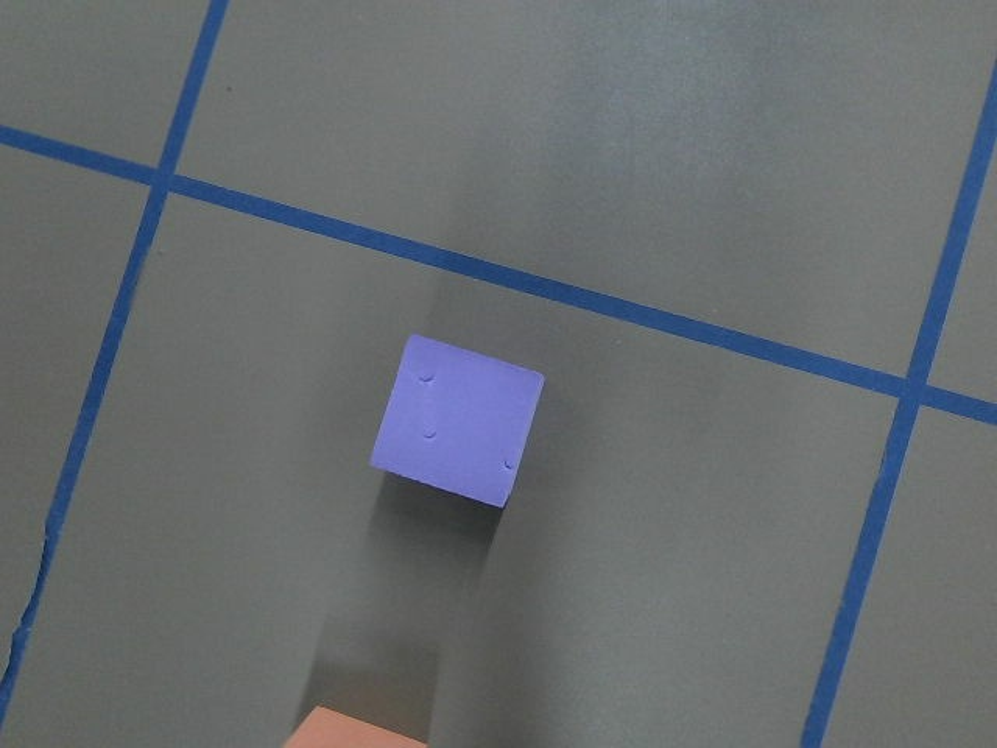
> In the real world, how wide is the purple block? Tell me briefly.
The real-world width of the purple block is close to 62mm.
